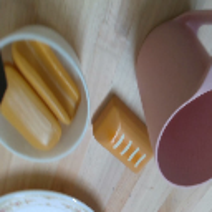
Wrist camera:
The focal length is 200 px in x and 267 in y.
The actual distance between the spot at pixel (18, 12) and the spot at pixel (82, 14) is close to 6 centimeters.
Judging by eye, the bowl located at (82, 103) is 22 centimeters from the camera.
Seen from the camera, the cup located at (177, 108) lies at a depth of 15 centimeters.
Seen from the camera, of the spot at pixel (91, 111) and the hot dogs located at (37, 86) the further one is the spot at pixel (91, 111).
The camera is separated from the spot at pixel (82, 14) by 21 centimeters.
